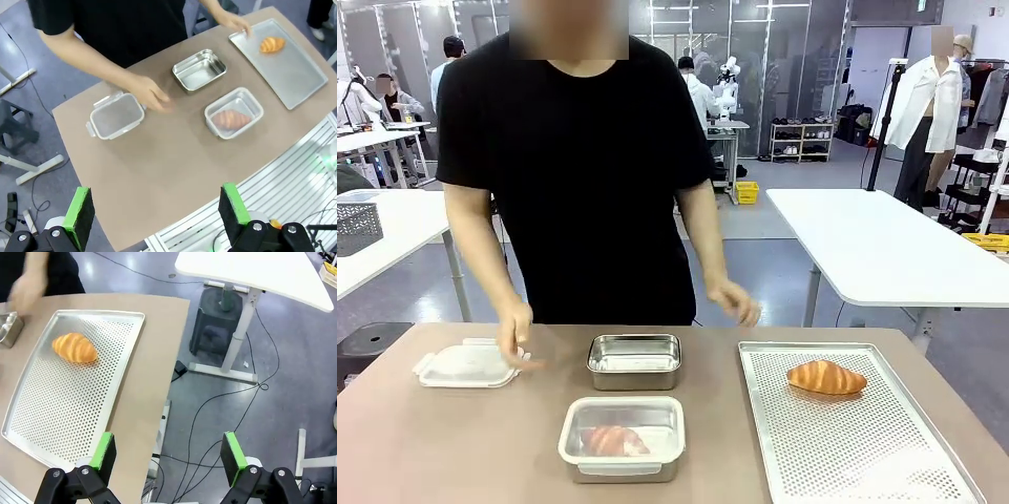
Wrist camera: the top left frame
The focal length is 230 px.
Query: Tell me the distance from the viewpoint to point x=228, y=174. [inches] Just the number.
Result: 29.3
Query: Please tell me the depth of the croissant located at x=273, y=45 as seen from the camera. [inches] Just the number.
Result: 34.3
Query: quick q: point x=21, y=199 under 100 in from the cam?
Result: Yep
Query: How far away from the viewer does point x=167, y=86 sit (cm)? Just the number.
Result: 85.9
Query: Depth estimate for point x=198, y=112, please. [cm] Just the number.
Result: 82.0
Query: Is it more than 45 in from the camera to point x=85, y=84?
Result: Yep
